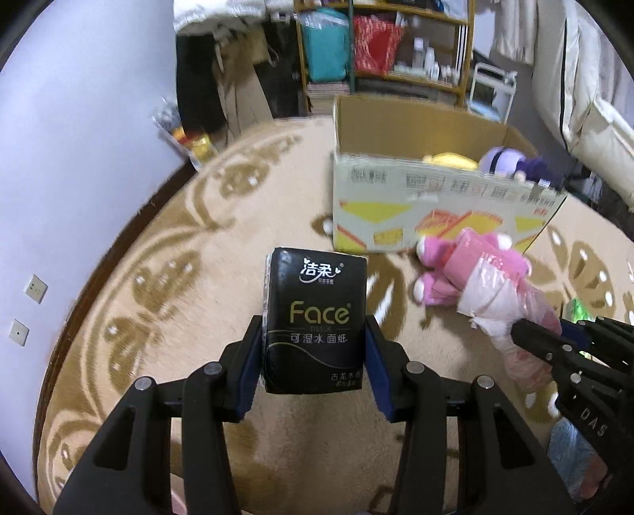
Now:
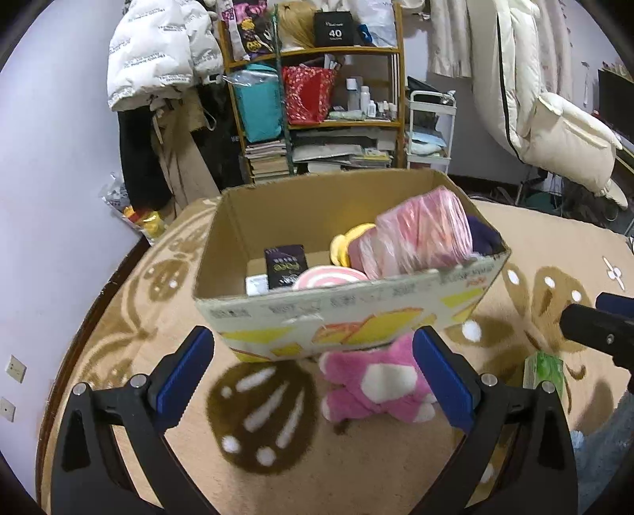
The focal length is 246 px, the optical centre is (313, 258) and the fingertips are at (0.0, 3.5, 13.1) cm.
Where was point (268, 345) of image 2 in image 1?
[376, 227]
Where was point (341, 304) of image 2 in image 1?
[457, 189]
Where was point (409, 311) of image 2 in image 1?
[494, 219]
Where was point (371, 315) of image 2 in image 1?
[469, 211]
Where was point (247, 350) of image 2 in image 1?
[352, 231]
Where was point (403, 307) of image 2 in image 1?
[492, 212]
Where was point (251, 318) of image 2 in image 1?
[383, 187]
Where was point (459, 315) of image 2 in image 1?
[520, 245]
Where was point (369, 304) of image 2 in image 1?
[473, 198]
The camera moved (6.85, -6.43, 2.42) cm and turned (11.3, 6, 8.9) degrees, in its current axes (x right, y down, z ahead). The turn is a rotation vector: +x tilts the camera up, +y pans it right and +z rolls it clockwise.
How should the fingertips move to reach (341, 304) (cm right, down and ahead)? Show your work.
Same point in image 1: (457, 189)
Lens distortion: too large to triangulate
Estimated depth ≈ 15.7 cm
Right of the camera = (x − centre x) × depth / focal length = (341 − 313) × 15.7 / 246 = 1.8 cm
Down from the camera = (y − centre y) × depth / focal length = (304 − 258) × 15.7 / 246 = 2.9 cm
Offset = (right, down, depth) − fingertips = (1.8, 2.9, 15.7) − (0.0, 3.5, 13.1) = (1.8, -0.6, 2.6) cm
Would closing now pinch that exact spot? no
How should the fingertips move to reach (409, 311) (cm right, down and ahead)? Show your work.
Same point in image 1: (494, 219)
Lens distortion: too large to triangulate
Estimated depth ≈ 18.1 cm
Right of the camera ≈ 7.6 cm
Down from the camera ≈ 4.2 cm
Offset = (right, down, depth) − fingertips = (7.6, 4.2, 18.1) − (0.0, 3.5, 13.1) = (7.6, 0.7, 5.0) cm
Would closing now pinch that exact spot? no
